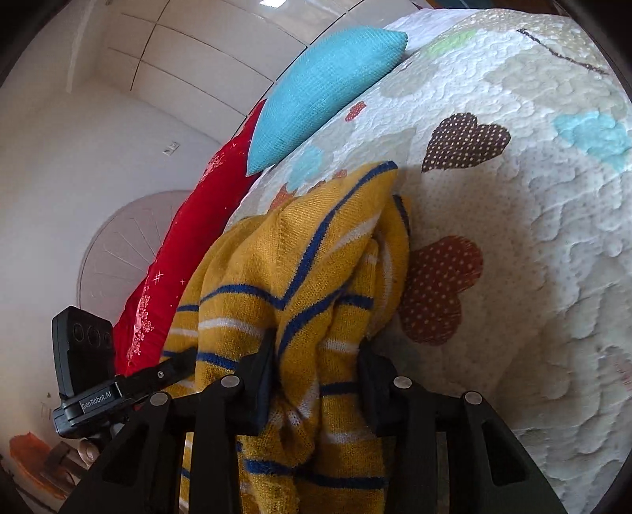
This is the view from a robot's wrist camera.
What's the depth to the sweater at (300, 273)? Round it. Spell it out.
Four inches.

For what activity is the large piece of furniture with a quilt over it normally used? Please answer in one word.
Sleeping

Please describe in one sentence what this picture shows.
A black gripper holds a yellow knitted garment with blue and white stripes beside a bed covered with a heart-patterned quilt and colourful pillows.

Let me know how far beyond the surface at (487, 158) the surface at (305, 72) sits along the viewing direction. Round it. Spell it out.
Eight inches.

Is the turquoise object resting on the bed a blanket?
No, it is a pillow.

